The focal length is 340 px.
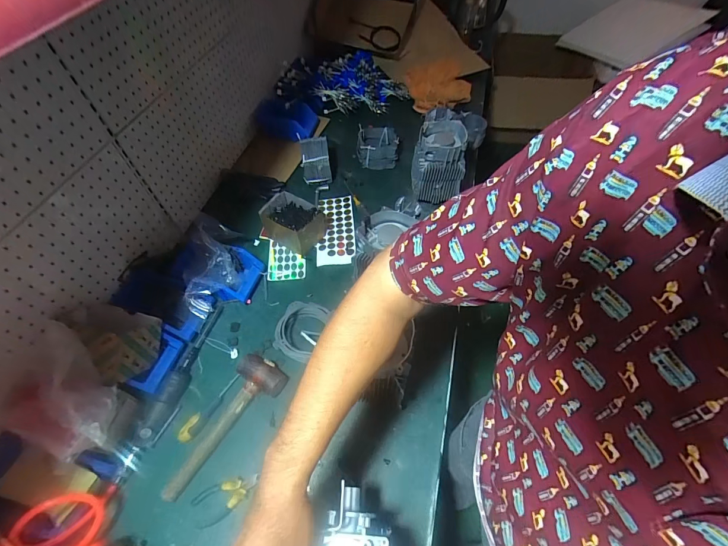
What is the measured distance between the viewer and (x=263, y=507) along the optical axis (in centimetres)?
35.1

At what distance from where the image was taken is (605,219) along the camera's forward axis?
0.198 m

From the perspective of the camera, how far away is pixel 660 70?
0.585ft

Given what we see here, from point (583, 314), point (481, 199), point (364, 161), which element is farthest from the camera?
point (364, 161)

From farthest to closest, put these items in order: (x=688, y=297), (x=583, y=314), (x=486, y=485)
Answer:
(x=486, y=485) → (x=583, y=314) → (x=688, y=297)

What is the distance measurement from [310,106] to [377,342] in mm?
1065

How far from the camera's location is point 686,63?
0.170m

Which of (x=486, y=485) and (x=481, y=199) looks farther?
(x=486, y=485)

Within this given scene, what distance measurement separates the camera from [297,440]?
0.351 m

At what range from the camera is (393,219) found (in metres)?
0.734

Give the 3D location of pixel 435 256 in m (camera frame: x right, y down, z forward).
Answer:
(0.063, -0.015, 0.304)

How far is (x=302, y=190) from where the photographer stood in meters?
1.028

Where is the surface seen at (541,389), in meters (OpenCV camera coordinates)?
(0.124, 0.081, 0.240)

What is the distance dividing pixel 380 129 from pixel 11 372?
1.094 meters

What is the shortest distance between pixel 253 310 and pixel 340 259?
0.257 meters

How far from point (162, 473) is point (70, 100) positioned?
0.671 metres

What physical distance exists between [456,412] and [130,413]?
121.1cm

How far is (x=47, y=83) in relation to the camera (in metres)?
0.542

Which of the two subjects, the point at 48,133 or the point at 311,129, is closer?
the point at 48,133

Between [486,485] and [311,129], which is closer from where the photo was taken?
[486,485]

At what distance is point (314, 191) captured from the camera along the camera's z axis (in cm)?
102.8

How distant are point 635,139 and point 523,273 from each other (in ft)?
0.350

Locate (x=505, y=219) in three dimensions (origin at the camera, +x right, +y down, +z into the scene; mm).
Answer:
(104, -39, 252)
